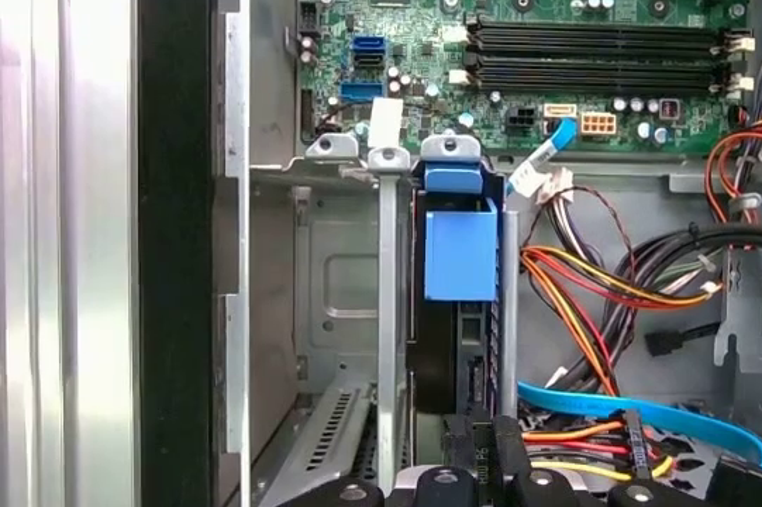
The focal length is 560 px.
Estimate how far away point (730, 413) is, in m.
0.323
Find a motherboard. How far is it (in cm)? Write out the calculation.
Position in the image: (493, 4)
Edges: (299, 16), (745, 16)
Apparent span = 745 - 299 = 446 px
Actual span ≈ 24.5 cm
Distance from the camera = focal length × actual span / apparent span = 560 × 24.5 / 446 = 30.8 cm
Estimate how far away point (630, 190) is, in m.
0.321
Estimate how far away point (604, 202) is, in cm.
31.8
